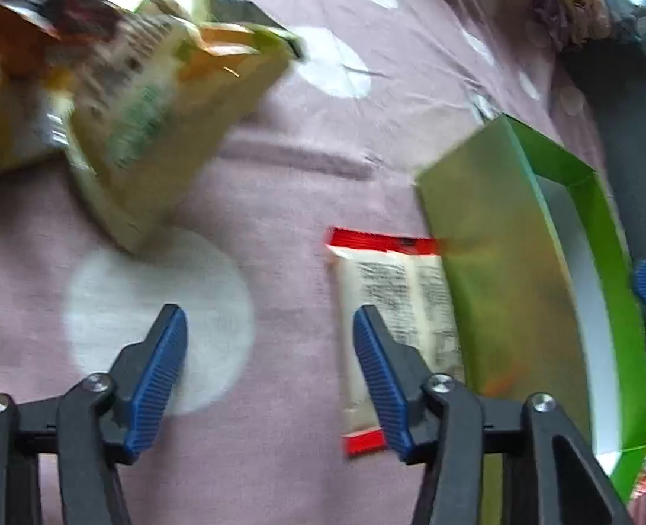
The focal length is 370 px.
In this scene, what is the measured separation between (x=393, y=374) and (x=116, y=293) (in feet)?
0.31

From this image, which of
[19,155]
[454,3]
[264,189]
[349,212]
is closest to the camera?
[19,155]

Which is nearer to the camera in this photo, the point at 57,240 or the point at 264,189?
the point at 57,240

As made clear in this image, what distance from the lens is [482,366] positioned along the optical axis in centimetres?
17.1

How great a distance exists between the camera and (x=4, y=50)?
72mm

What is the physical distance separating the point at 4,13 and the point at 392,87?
0.798ft

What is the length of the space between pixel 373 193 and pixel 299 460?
0.446 feet

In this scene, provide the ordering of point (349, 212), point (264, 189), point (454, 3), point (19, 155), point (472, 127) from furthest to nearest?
1. point (454, 3)
2. point (472, 127)
3. point (349, 212)
4. point (264, 189)
5. point (19, 155)

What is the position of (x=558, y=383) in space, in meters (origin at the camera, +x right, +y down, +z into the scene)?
(0.106, 0.056, 0.131)

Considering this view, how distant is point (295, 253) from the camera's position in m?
0.15

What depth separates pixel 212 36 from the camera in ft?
0.32

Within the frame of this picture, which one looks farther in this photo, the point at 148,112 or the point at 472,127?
the point at 472,127

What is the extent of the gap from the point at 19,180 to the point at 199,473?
0.418 ft

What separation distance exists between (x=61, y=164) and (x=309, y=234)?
0.365ft

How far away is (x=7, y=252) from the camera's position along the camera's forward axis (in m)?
0.09

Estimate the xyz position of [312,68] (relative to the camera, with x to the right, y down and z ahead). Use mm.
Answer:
(-4, -120, 203)

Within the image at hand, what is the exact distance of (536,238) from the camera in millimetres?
146

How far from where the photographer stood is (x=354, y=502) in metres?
0.13

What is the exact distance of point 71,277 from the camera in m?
0.10

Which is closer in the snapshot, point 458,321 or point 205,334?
point 205,334

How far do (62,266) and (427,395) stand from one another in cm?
12.1

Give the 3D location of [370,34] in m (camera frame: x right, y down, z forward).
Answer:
(0.046, -0.187, 0.258)

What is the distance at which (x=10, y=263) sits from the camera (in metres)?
0.09
